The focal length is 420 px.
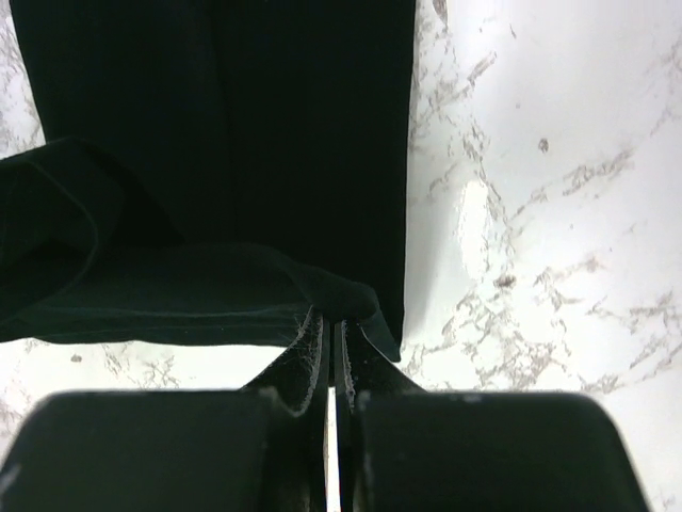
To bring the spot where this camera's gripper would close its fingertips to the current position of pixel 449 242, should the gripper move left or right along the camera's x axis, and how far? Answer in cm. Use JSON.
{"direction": "right", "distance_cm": 7.0}

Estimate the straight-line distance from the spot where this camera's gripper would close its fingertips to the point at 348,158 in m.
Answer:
0.13

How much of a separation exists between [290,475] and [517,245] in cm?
23.6

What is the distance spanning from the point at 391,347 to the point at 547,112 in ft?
0.56

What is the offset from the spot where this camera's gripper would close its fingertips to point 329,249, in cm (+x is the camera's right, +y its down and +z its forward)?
(-0.4, -2.6, 11.7)

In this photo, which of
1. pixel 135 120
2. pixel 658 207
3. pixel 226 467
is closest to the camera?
pixel 226 467

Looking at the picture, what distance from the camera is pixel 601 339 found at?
260mm

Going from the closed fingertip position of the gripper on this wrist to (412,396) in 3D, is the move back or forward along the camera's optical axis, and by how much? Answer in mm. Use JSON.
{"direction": "back", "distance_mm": 115}

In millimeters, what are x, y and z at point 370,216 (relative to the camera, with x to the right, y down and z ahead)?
(19, -25, 256)

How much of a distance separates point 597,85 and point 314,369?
0.742 ft

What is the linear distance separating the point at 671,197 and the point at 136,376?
1.273 ft

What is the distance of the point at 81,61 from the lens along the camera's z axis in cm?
26.1

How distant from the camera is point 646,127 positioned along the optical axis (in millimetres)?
222

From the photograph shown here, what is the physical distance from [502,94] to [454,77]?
0.03m

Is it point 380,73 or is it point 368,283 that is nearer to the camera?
point 380,73

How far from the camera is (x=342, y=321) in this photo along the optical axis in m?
0.12

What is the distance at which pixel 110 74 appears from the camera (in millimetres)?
259

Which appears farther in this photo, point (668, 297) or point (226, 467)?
point (668, 297)

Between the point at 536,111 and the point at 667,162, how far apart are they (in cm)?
7.6

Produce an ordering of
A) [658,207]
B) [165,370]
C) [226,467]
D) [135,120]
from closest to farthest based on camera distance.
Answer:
[226,467], [658,207], [135,120], [165,370]

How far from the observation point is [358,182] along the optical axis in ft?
0.83

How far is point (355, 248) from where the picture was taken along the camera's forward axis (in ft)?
0.86

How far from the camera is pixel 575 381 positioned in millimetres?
271

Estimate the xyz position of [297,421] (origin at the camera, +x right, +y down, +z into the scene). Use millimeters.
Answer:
(-4, 17, 43)

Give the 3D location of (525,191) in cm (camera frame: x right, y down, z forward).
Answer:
(10.9, -3.8, 24.2)

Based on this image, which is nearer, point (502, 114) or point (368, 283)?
point (502, 114)

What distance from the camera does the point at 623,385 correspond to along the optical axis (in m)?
0.27
